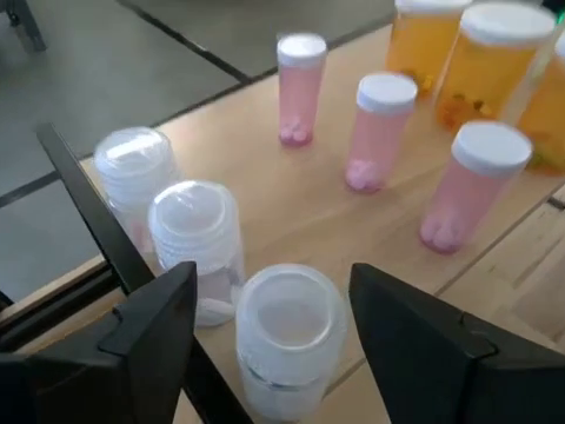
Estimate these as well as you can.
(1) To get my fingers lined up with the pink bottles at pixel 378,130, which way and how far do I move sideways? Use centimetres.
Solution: 5.4 centimetres to the right
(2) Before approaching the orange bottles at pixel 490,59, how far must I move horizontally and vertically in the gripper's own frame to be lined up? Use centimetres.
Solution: 12.8 centimetres to the right; 6.6 centimetres up
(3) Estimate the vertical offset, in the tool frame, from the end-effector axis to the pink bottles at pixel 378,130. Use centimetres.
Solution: 3.1 centimetres up
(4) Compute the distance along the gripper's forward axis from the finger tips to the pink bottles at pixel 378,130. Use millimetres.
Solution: 94 millimetres
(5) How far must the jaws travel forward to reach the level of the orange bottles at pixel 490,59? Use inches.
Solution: 5.4 inches
